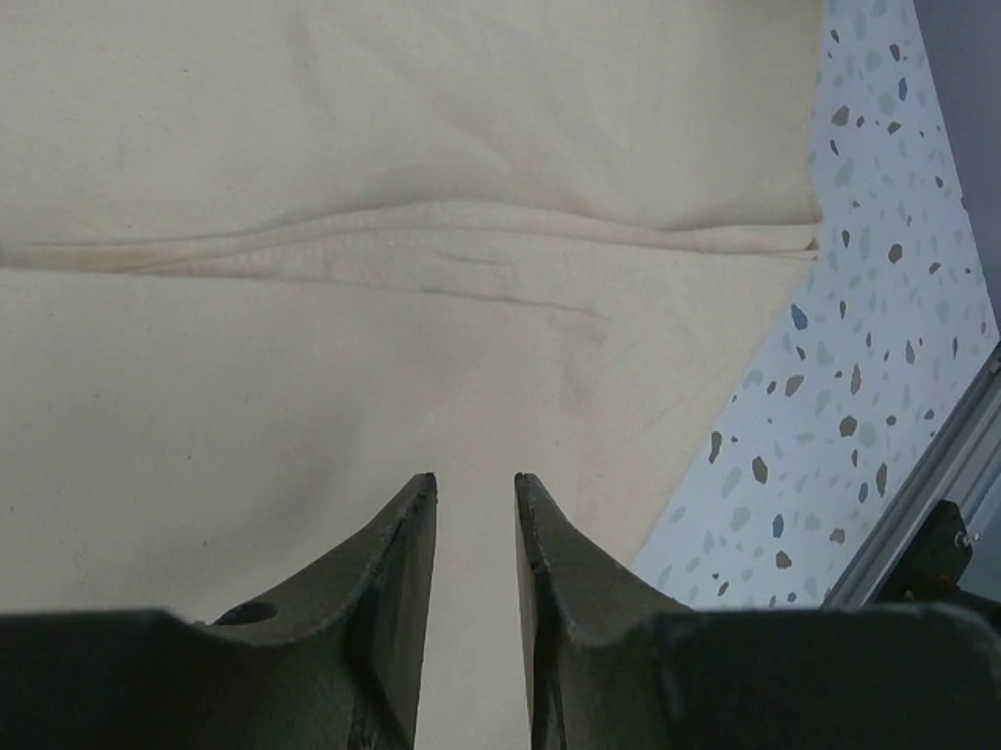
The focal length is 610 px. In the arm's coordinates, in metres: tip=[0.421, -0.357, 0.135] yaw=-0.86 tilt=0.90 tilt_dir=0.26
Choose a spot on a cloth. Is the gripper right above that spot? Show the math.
Cloth: pixel (498, 235)
Where the gripper would land: (387, 441)
Error right in the image ≈ 0.043 m
Error up in the image ≈ 0.073 m
Image right, in the arm's axes = (cos(yaw), sin(yaw)) = (cos(-0.86), sin(-0.86)) = (0.652, -0.758)
Image up, in the arm's axes = (-sin(yaw), cos(yaw)) = (0.758, 0.652)
Move = error right × image right + error up × image up = 0.043 × (0.652, -0.758) + 0.073 × (0.758, 0.652) = (0.083, 0.015) m
New position = tip + move = (0.421, -0.357) + (0.083, 0.015) = (0.504, -0.342) m
Length of the move = √(0.083² + 0.015²) = 0.084 m
Lined up (within 0.02 m)? 0.084 ≥ 0.02, so no
